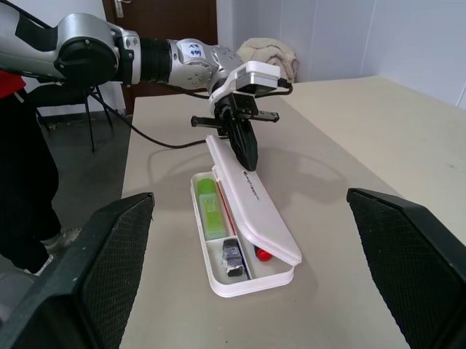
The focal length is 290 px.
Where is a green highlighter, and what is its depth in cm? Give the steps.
Pixel: (211, 209)
Endpoints: (200, 210), (220, 207)
Size in the image = sqrt((220 - 200)^2 + (210 - 207)^2) = 20 px
Actual size ≈ 2.4 cm
Distance from the camera = focal length * actual size / size in the image = 290 * 2.4 / 20 = 34.8 cm
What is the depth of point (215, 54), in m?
0.407
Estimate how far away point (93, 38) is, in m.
0.314
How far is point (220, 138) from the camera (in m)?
0.391
